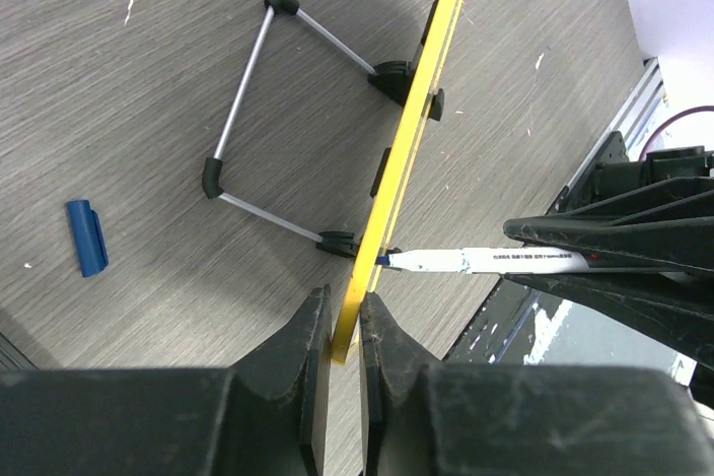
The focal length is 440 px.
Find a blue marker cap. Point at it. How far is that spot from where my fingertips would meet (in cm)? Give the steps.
Where the fingertips would meet: pixel (342, 299), depth ≈ 14.9 cm
Blue marker cap: pixel (85, 227), depth ≈ 23.8 cm
Ahead = object depth - fingertip depth = 23.8 - 14.9 = 8.9 cm
Right of the fingertips ≈ -14.2 cm
Down from the fingertips ≈ -2.8 cm
Total distance = √(ahead² + right² + down²) = √(8.9² + (-14.2)² + (-2.8)²) = 17.0 cm
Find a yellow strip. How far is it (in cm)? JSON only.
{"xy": [426, 80], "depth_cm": 14.7}
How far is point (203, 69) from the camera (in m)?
0.282
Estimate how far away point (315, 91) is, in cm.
33.3
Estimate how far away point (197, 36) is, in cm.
27.9
